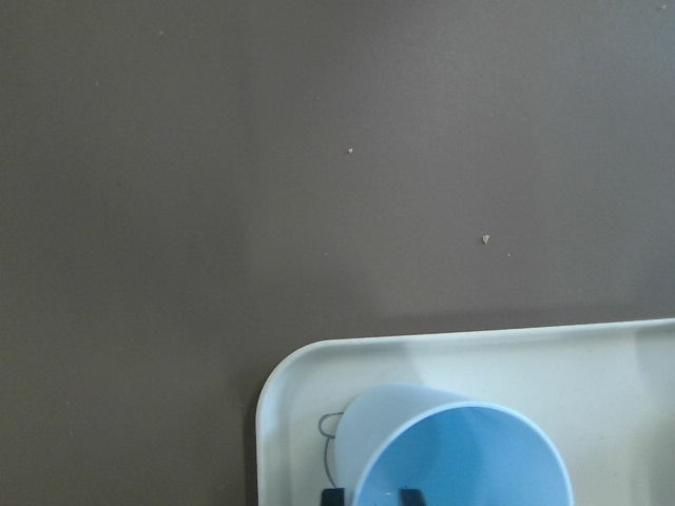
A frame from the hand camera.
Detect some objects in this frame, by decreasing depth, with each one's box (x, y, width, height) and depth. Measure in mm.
white tray: [256, 318, 419, 188]; 260 mm
light blue plastic cup: [335, 384, 239, 122]; 230 mm

